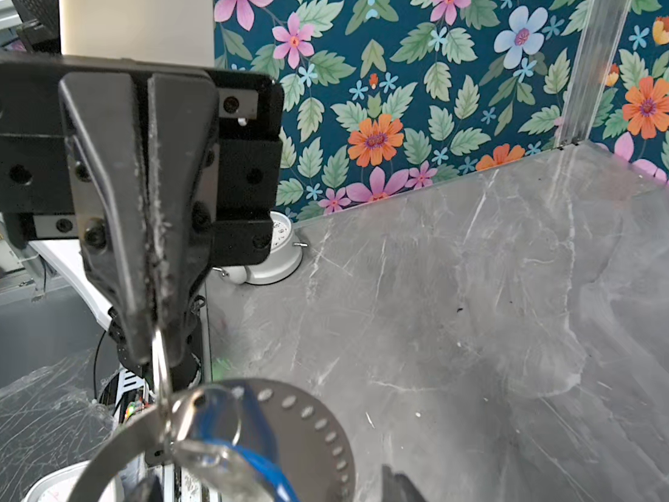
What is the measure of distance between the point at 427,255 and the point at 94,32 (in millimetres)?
562

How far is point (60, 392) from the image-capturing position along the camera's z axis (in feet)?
1.62

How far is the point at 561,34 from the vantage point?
0.77 meters

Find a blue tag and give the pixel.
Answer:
(255,468)

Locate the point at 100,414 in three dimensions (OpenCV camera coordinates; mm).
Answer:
(-291, 191, 467)

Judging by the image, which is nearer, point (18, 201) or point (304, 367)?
point (18, 201)

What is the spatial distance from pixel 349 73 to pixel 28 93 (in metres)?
0.63

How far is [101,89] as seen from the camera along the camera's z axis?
0.11 metres

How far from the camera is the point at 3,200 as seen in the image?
122mm

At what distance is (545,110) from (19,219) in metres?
0.90

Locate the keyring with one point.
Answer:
[329, 445]

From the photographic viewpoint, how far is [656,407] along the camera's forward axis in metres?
0.45

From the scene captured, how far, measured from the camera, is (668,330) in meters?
0.52

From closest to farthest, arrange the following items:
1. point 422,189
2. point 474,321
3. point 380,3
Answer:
point 474,321 → point 380,3 → point 422,189

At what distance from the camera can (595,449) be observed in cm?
42.4

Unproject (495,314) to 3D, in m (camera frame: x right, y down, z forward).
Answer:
(0.195, 0.075, 0.551)

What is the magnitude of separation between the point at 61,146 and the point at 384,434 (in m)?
0.41

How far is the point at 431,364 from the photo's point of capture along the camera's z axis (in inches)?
19.79

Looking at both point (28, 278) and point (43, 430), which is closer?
point (43, 430)
